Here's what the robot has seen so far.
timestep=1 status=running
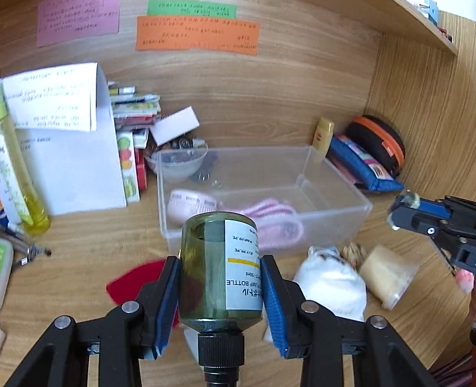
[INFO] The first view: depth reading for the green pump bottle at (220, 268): 10 cm.
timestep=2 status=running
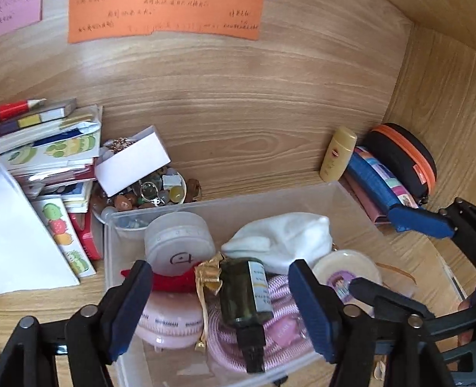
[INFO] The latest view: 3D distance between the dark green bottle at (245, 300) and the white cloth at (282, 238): 6 cm.
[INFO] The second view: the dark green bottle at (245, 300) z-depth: 16 cm.
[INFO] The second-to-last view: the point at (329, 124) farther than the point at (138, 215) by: 15 cm.
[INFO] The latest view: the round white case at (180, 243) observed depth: 19 cm.
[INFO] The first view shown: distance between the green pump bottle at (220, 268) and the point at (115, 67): 37 cm.
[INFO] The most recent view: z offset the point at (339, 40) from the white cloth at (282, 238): 8 cm.
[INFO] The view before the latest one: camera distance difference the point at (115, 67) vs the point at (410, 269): 10 cm.
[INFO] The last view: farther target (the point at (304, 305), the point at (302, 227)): The point at (302, 227).
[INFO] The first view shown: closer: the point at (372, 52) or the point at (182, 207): The point at (182, 207).
